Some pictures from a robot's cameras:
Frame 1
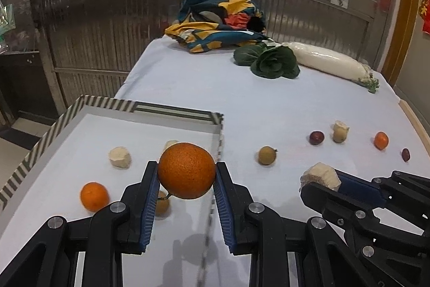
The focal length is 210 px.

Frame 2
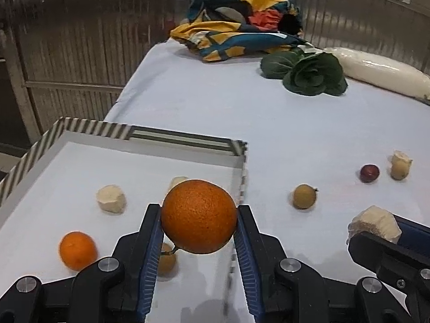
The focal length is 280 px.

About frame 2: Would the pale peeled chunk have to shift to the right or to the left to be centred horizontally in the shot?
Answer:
Right.
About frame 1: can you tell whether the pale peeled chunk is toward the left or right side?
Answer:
Left.
